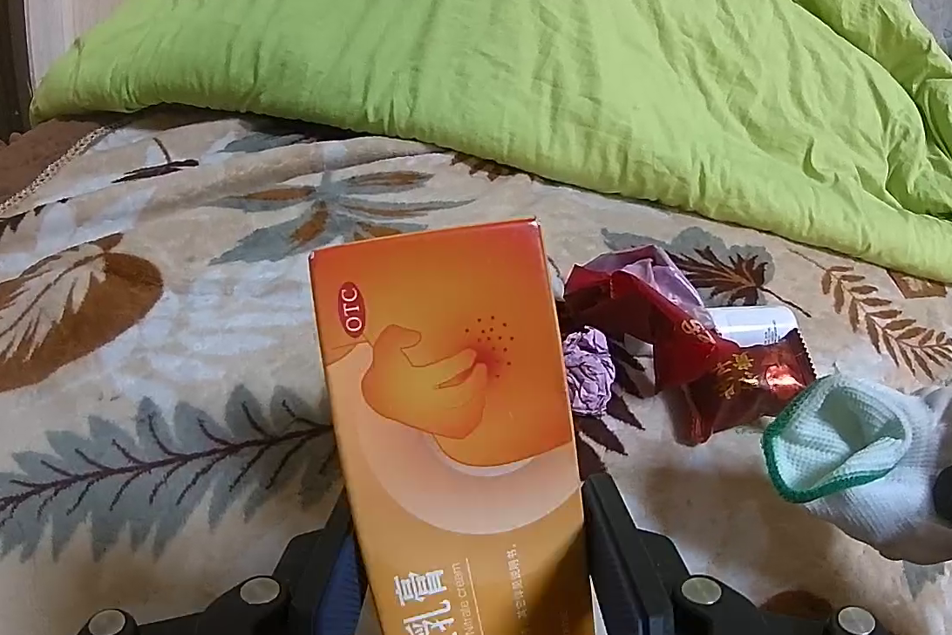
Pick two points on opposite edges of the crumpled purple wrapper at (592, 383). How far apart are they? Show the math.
Real span ≈ 3.7 cm
Edges: (584, 329), (597, 416)
Span in pixels = √((597 − 584)² + (416 − 329)²) = 88 px
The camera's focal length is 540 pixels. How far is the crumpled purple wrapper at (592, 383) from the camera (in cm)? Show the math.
Distance = focal length × real span ÷ span in pixels = 540 × 3.7 ÷ 88 = 22.7 cm
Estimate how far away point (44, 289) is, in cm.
21.0
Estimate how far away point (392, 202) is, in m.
0.343
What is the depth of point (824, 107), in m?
0.465
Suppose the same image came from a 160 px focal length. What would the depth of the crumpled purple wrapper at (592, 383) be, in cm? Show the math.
Distance = focal length × real span ÷ span in pixels = 160 × 3.7 ÷ 88 = 6.7 cm
